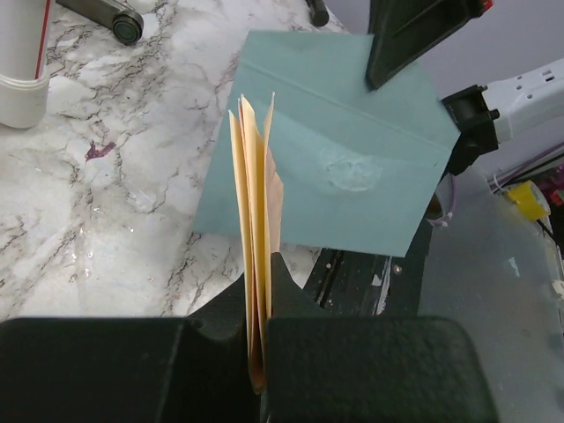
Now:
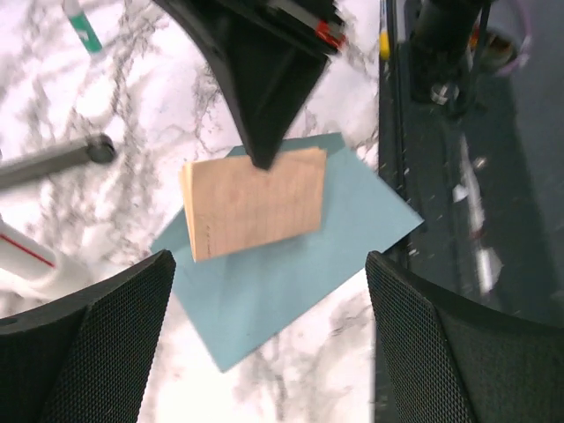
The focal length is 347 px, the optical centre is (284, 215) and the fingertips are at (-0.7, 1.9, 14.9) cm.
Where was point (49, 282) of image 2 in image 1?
[22, 88]
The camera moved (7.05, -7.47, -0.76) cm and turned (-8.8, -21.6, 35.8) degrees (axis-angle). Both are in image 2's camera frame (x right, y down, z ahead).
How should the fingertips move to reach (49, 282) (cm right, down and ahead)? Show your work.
Same point in image 1: (22, 88)
Lens distortion: small
Without the rotation = (22, 88) rotated by (8.8, 21.6, -35.8) degrees = (145, 175)
Disparity in y = 175 - 282 = -107 px
Pixels from centre = 175 - 215 = -40 px
Depth = (focal length * move down - pixels from centre * move ahead) / disparity = (347 * (-7.47) - (-40) * (-0.76)) / (-107) = (-2592.09 - 30.4) / (-107) = -2622.49 / (-107) = 24.5 cm
Right of the camera: about -16.9 cm
Down from the camera: about 4.8 cm
Offset = (right, down, depth) - fingertips = (-16.9, 4.8, 24.5) - (-0.7, 1.9, 14.9) = (-16.2, 2.9, 9.6) cm
Between the fingers? no
